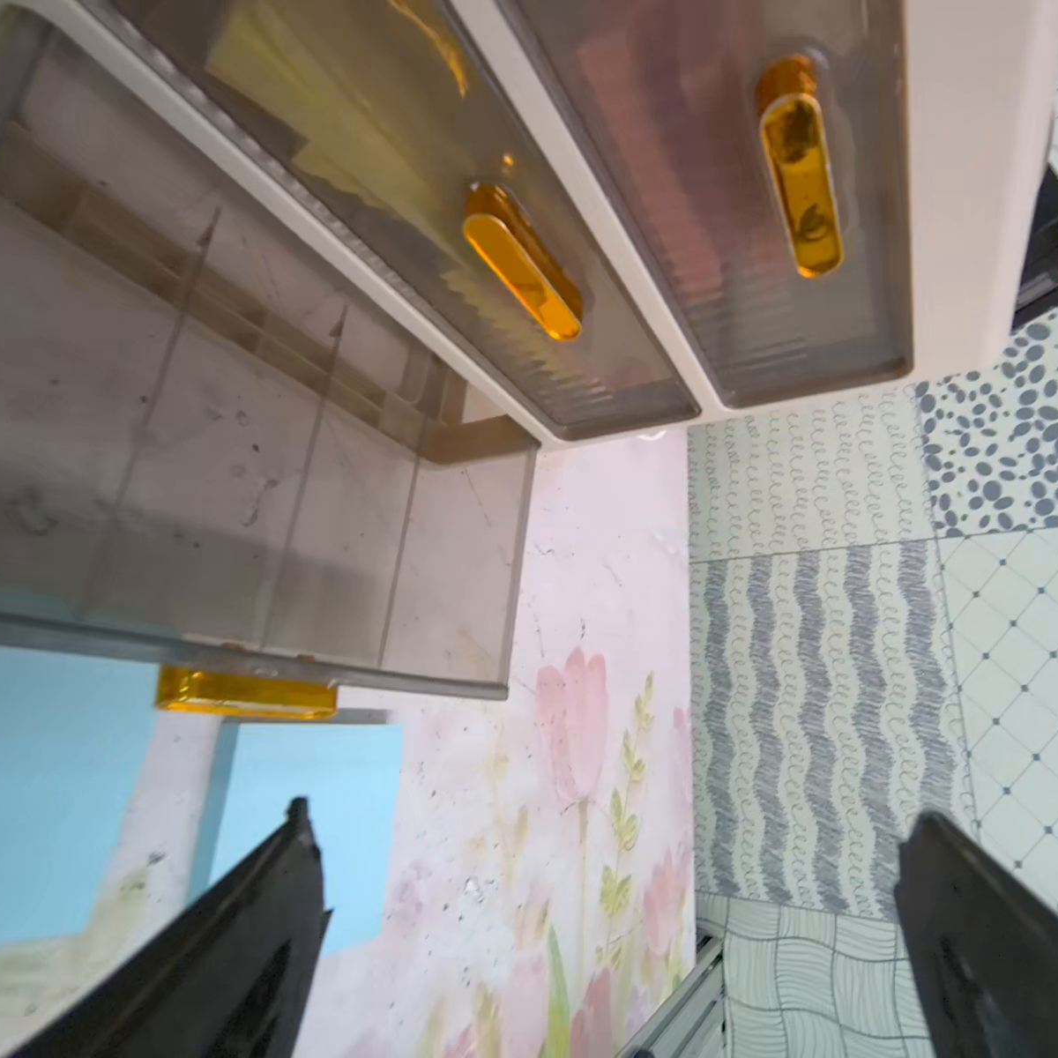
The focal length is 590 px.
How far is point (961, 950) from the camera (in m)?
0.082
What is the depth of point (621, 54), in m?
0.123
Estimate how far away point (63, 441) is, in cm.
17.6
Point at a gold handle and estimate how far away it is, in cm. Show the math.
Location: (498, 233)
Endpoints: (470, 193), (575, 338)
Size in the image = √((575 − 470)² + (338 − 193)²) = 179 px
Real size ≈ 5.1 cm
Distance = focal length × real size ÷ size in the image = 590 × 5.1 ÷ 179 = 16.8 cm
